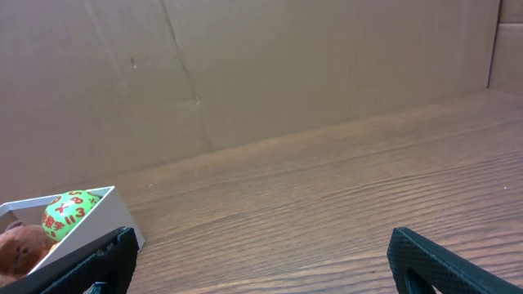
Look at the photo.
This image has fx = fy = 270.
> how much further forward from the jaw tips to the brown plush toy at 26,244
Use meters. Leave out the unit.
0.163
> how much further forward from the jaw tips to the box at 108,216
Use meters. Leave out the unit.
0.196
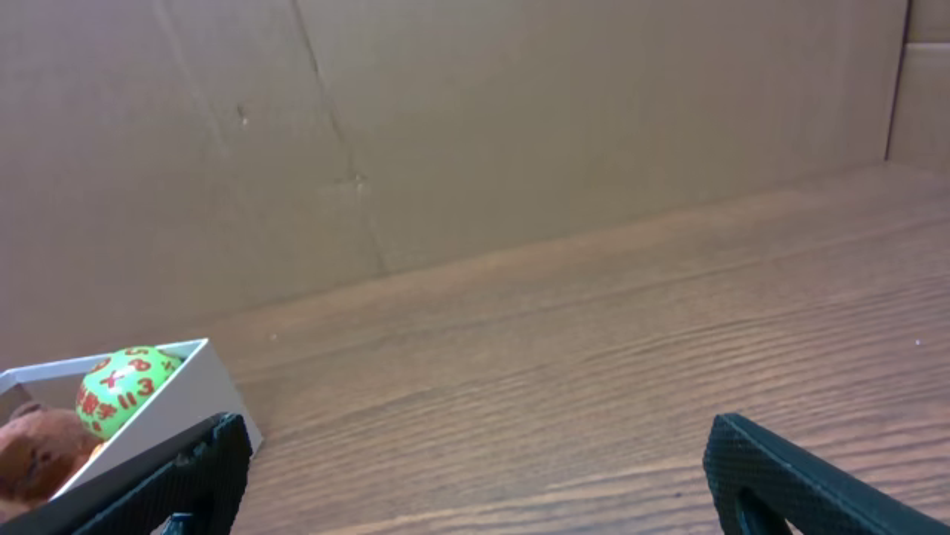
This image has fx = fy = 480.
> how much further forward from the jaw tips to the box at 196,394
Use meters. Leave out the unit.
0.196
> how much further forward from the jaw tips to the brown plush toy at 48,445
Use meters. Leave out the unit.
0.163
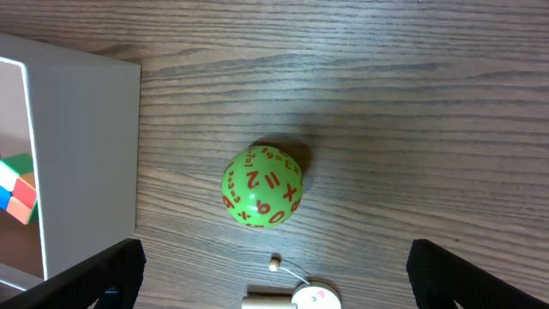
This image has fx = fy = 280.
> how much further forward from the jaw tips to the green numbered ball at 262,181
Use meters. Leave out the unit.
0.098
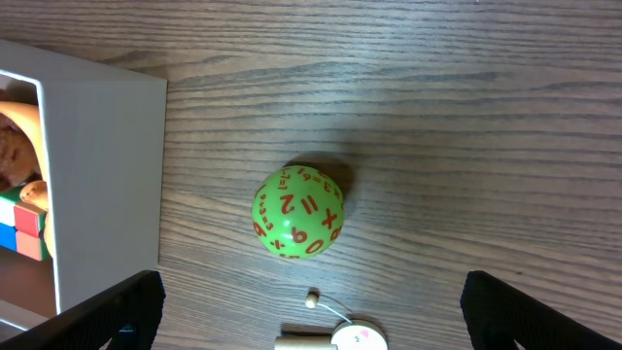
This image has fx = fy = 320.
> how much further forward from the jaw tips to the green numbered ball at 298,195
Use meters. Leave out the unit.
0.102
